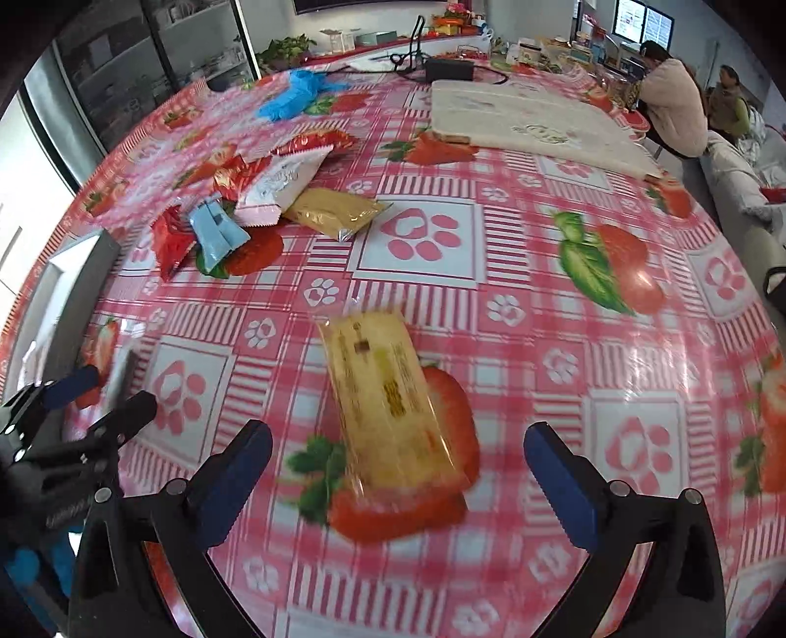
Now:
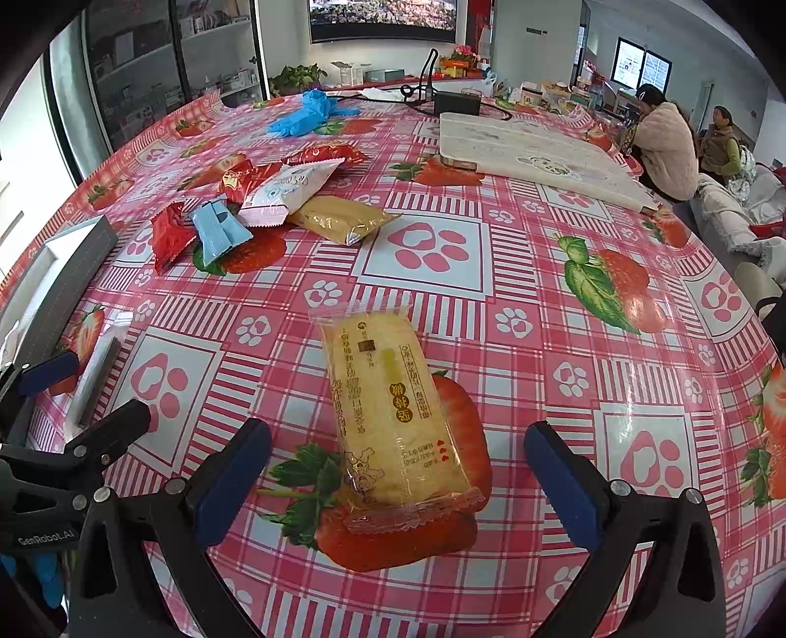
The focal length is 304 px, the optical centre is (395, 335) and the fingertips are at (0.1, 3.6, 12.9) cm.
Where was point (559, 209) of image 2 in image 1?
[556, 181]
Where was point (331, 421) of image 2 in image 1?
[335, 414]
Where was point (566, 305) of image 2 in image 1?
[559, 288]
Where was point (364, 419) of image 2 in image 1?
[361, 415]
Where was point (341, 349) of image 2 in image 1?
[338, 350]
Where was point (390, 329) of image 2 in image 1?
[383, 328]
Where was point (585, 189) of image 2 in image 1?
[585, 157]
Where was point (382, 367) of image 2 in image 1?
[376, 367]
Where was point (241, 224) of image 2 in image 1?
[238, 224]
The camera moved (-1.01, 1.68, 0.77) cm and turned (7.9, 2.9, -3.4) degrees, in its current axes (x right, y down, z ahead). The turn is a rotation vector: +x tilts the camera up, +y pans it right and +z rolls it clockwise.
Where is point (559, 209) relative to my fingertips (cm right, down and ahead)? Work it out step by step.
Same point in image 1: (556, 181)
Lens distortion: too large to triangulate
Depth ≈ 20.5 cm
Right of the camera ≈ 13.3 cm
Down from the camera ≈ -10.2 cm
From the fingertips = (right, down, depth) − fingertips = (13.3, -10.2, 20.5) − (0.1, 3.6, 12.9) = (13.2, -13.8, 7.6) cm
If I closed now, would that point be between the fingertips? no
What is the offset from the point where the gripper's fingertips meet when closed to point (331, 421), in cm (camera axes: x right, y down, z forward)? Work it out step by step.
Same point in image 1: (335, 414)
Lens distortion: small
With the camera's turn undone = (335, 414) rotated by (-7.9, -2.9, 3.4) degrees = (309, 457)
Disparity in y = 457 − 421 = 36 px
Pixels from centre = 457 − 335 = 122 px
Depth = (focal length × move down − pixels from centre × move ahead) / disparity = (304 × 1.68 − 122 × 0.77) / 36 = (510.72 − 93.94) / 36 = 416.78 / 36 = 11.6 cm
Right of the camera ≈ -2.6 cm
Down from the camera ≈ 3.4 cm
From the fingertips = (right, down, depth) − fingertips = (-2.6, 3.4, 11.6) − (0.1, 3.6, 12.9) = (-2.7, -0.2, -1.3) cm
If I closed now, would that point be between the fingertips? maybe
